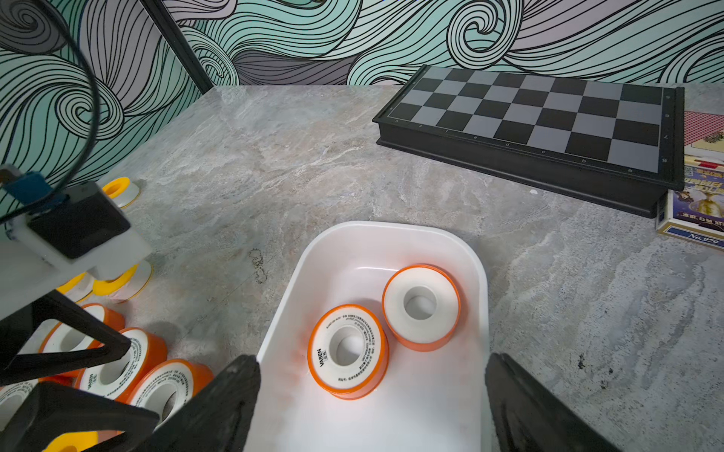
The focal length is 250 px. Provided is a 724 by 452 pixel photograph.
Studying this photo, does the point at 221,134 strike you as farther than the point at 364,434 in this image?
Yes

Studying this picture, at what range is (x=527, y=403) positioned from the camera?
76 millimetres

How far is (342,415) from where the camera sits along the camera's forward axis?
0.21 m

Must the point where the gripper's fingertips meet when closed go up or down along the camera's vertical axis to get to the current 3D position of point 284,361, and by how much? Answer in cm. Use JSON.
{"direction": "down", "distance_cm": 5.5}

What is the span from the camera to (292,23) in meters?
0.54

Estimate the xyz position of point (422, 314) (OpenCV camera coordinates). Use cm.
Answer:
(5.2, 8.1, 24.1)

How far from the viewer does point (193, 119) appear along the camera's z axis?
62.7 centimetres

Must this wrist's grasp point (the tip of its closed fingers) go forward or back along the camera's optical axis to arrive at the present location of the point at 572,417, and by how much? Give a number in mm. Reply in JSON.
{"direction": "back", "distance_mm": 28}

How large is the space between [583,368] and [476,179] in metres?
0.22

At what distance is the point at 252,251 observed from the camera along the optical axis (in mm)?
341

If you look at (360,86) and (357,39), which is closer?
(357,39)

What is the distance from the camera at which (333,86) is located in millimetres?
592

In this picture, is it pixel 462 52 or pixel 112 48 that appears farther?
pixel 112 48

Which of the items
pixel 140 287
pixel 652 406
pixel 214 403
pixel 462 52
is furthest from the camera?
pixel 462 52

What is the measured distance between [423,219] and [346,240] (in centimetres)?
11.2

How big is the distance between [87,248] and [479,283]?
259 mm

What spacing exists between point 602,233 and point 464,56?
0.37 m

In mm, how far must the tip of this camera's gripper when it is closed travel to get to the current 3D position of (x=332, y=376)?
137

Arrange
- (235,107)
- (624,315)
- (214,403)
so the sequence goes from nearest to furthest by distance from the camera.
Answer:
(214,403) → (624,315) → (235,107)

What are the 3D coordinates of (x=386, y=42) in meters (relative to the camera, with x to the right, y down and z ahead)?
(0.036, -0.332, 0.500)

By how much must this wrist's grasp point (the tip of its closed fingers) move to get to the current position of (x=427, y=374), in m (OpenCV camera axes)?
(0.051, 0.071, 0.125)

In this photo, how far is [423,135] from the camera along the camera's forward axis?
0.37 m

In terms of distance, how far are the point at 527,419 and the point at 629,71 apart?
22.30 inches

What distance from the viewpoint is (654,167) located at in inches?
10.20

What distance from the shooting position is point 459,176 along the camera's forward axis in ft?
1.16

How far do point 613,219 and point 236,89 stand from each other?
2.675 ft

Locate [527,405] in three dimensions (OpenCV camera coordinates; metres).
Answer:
(0.048, 0.051, 0.076)
